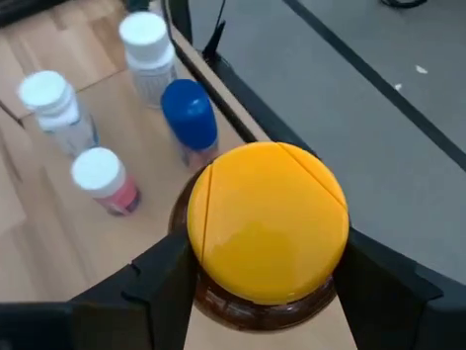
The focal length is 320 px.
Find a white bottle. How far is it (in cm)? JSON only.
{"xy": [46, 94], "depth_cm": 27.9}
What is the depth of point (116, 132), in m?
0.360
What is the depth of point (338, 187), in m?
0.097
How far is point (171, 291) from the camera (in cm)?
7.3
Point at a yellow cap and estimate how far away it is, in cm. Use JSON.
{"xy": [269, 214], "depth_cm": 9.3}
